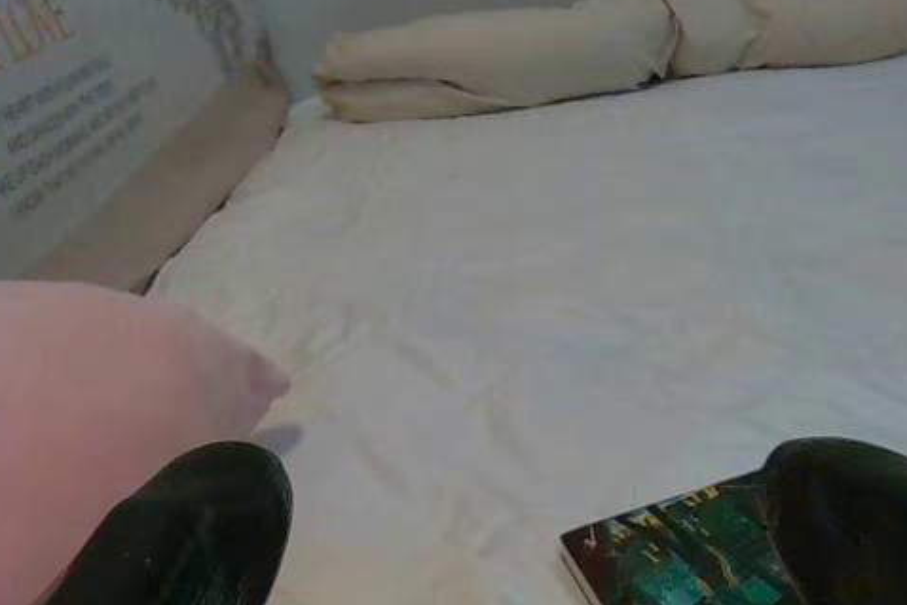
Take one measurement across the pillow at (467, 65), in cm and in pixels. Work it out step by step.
Actual size ≈ 50.7 cm
Edges: (322, 93), (672, 26)
Size in pixels = √((672 - 322)² + (93 - 26)²) = 356 px
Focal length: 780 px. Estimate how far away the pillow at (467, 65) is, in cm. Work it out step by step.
Depth = focal length × actual size / size in pixels = 780 × 50.7 / 356 = 111.1 cm
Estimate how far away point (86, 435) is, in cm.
28.5
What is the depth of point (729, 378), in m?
0.487
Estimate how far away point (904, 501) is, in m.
0.076
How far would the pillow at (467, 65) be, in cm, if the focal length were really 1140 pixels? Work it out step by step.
Depth = focal length × actual size / size in pixels = 1140 × 50.7 / 356 = 162.4 cm
